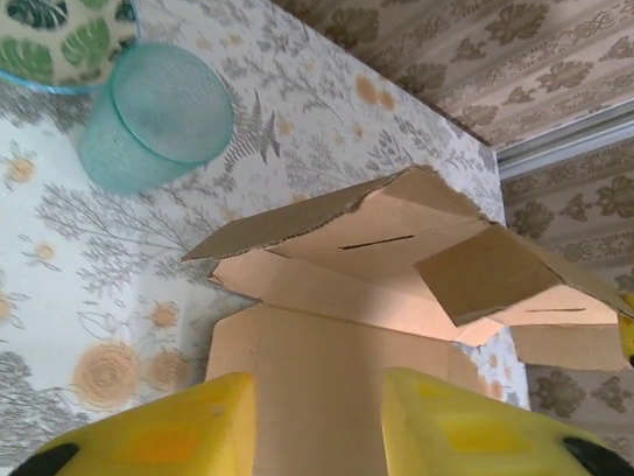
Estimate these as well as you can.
Tell me if the surface at (177, 303) is farther away than the surface at (591, 7).
Answer:
no
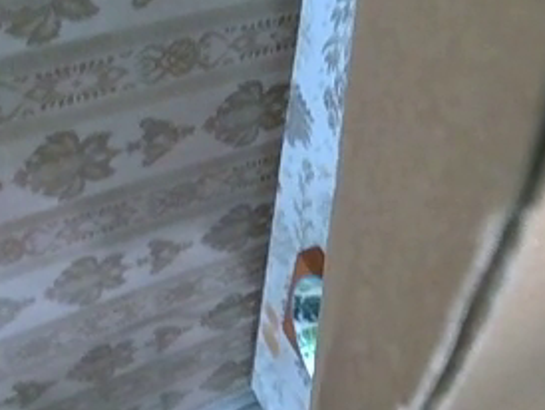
Tell me if the surface at (162, 233) is farther away than the surface at (370, 375).
Answer:
yes
